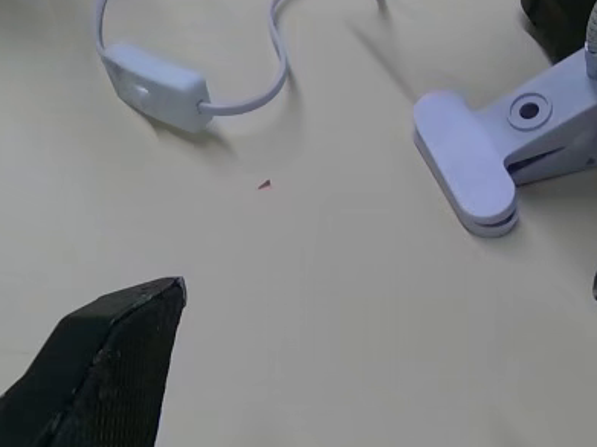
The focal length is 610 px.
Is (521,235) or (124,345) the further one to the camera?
(521,235)

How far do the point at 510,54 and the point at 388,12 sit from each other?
7.3 centimetres

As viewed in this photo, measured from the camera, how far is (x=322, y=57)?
319 mm

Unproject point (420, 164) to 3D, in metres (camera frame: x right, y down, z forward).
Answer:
(0.057, -0.028, 0.279)

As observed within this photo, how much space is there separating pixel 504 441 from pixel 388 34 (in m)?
0.225

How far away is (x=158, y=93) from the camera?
0.868 ft

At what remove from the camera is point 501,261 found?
247 millimetres

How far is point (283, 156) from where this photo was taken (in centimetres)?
27.8

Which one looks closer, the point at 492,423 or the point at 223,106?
the point at 492,423

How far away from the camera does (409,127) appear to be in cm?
29.4

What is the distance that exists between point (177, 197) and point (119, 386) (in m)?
0.190

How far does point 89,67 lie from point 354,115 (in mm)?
133

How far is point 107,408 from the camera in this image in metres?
0.071

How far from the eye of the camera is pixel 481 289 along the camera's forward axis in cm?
23.9

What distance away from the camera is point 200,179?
0.267 meters

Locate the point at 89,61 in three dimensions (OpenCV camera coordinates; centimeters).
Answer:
(-10.4, -8.1, 30.8)

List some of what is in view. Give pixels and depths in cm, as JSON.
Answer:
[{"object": "switch", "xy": [158, 89], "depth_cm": 26.3}]

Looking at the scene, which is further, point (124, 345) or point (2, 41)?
point (2, 41)
